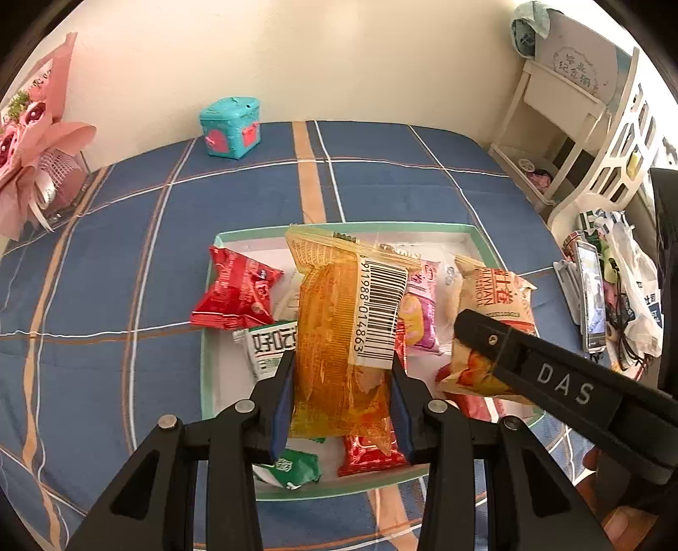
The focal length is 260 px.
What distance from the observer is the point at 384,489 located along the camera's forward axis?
0.530ft

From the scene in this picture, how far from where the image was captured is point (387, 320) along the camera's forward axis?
0.333 feet

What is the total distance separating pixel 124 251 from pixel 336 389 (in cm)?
31.8

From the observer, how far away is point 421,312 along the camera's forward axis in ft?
0.655

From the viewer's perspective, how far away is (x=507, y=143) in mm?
487

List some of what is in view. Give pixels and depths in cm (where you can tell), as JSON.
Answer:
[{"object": "white shelf", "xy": [563, 106]}, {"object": "teal box", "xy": [231, 126], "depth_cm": 29.4}, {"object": "tan packet", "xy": [491, 305], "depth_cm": 12.9}, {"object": "green-rimmed white tray", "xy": [339, 226]}, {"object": "pink bouquet", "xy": [33, 140]}, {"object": "orange snack packet", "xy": [343, 339], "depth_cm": 9.6}]

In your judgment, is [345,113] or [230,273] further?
[345,113]

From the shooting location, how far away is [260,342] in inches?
6.55

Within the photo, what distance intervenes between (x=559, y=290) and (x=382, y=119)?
0.459 metres

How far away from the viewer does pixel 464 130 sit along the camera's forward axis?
1.594 feet

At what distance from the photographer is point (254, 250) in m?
0.256

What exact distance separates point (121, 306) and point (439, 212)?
0.408 m

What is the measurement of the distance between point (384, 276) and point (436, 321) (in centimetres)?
12.9

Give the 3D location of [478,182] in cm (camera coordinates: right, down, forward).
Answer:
(25.0, -19.5, 38.4)

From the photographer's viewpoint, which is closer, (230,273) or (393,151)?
(230,273)

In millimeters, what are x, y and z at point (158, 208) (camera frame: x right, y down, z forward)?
(-244, -114, 280)

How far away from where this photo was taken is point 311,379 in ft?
0.318
